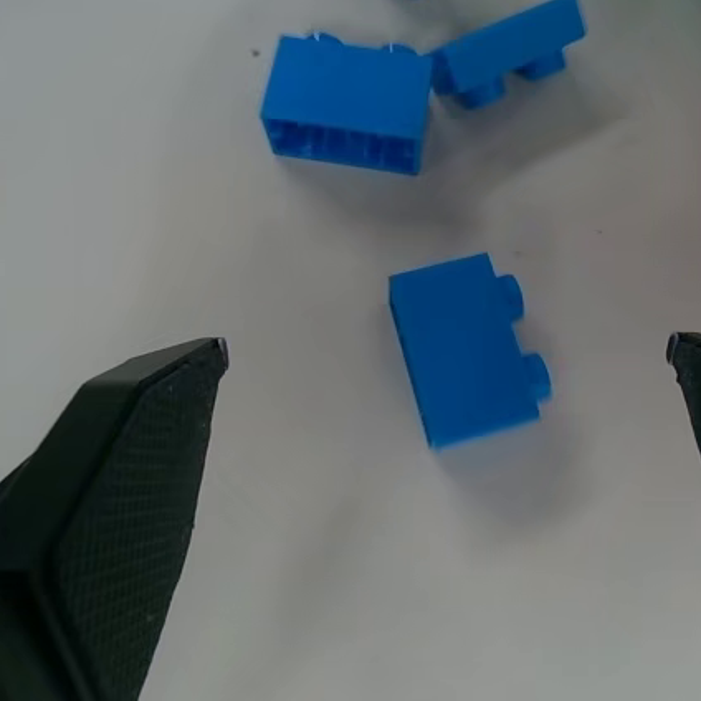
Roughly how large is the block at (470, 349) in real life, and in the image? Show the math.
True size ≈ 3.3 cm
Endpoints: (445, 263), (495, 430)
Apparent size = √((495 − 445)² + (430 − 263)²) = 174 px
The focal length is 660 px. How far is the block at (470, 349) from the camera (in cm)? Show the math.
Distance = focal length × true size ÷ apparent size = 660 × 3.3 ÷ 174 = 12.5 cm
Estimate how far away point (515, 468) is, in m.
0.127
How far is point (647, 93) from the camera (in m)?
0.151
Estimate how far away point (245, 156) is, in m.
0.149
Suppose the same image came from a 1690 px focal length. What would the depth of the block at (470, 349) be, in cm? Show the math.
Distance = focal length × true size ÷ apparent size = 1690 × 3.3 ÷ 174 = 32.1 cm
